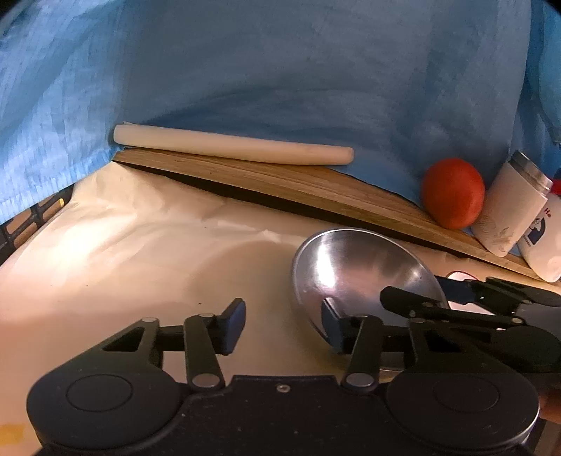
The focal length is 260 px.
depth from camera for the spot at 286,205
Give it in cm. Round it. Maybe 27 cm.
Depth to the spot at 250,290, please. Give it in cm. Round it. Approximately 21 cm.
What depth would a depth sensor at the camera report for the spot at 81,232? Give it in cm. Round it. 19 cm.
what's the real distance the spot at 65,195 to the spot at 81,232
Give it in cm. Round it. Roughly 7 cm in a straight line.
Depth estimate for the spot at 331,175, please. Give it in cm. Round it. Depth: 25 cm.
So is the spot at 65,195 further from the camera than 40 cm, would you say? nope
